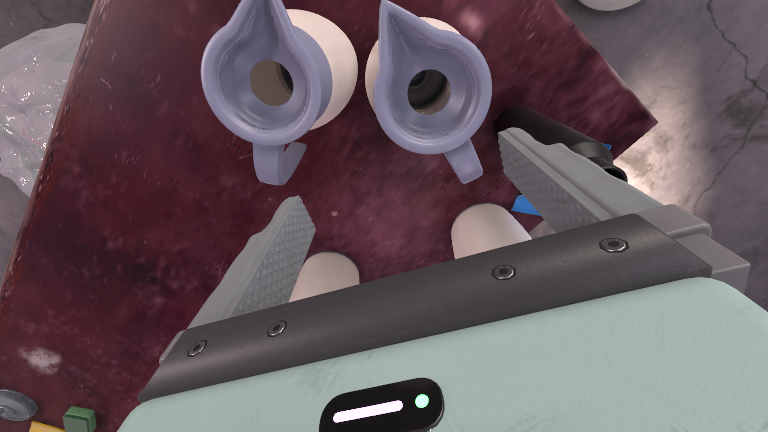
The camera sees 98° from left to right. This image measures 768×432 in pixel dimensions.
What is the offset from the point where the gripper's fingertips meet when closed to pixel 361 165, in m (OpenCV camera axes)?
(-0.051, -0.077, 0.439)

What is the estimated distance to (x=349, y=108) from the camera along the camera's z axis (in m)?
0.576

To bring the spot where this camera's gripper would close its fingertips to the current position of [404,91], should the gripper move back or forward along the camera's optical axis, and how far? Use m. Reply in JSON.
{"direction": "forward", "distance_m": 0.139}

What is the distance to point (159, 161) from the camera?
624 mm

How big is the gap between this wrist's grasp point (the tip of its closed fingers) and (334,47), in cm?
25.2

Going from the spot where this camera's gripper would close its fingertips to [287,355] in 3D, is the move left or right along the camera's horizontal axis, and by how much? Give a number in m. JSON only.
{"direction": "left", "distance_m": 0.028}

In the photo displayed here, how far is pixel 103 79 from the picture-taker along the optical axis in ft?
1.829

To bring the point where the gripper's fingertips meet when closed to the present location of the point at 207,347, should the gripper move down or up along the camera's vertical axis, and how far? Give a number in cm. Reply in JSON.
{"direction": "down", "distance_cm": 4.8}

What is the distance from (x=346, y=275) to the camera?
657mm

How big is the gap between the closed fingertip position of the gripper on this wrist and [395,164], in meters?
0.444

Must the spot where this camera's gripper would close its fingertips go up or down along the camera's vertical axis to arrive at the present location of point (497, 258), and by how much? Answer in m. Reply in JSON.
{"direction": "down", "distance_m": 0.026}

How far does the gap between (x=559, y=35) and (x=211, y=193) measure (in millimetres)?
669

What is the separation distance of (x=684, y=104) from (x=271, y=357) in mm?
1686

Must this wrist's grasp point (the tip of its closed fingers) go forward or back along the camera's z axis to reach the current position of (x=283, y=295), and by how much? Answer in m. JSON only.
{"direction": "back", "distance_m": 0.044}

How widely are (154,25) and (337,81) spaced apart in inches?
14.73

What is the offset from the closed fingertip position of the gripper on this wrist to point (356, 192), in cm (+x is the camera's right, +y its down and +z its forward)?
(-6.2, -2.8, 46.5)

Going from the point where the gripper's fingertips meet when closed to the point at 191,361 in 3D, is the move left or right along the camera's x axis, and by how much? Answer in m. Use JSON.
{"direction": "left", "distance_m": 0.052}

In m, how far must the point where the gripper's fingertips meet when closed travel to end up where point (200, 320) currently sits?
0.115

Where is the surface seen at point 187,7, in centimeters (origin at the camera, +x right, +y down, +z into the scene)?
(-29.9, -31.7, 50.8)

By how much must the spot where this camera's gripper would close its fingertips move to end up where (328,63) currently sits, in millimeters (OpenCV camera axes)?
(-66, -140, 160)
